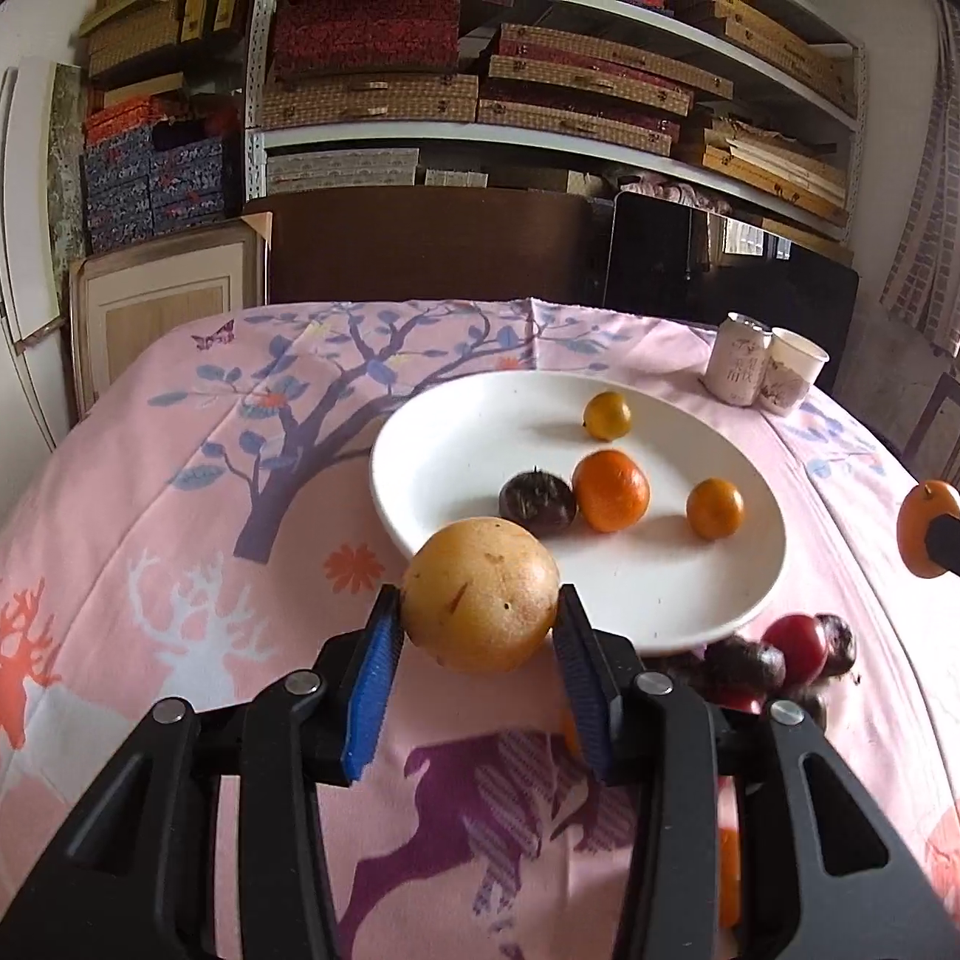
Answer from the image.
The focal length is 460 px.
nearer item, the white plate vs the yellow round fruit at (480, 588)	The yellow round fruit.
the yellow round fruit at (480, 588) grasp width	3.8 cm.
